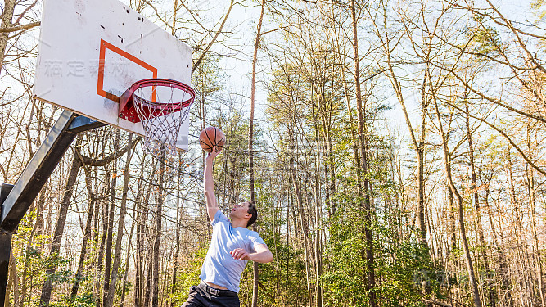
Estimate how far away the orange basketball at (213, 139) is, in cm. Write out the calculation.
Endpoints: (210, 126), (210, 152)
True size ≈ 25.6 cm
Apparent size = 152 - 126 = 26 px
Focal length ≈ 380 px
Distance = focal length * true size / apparent size = 380 * 25.6 / 26 = 374.2 cm
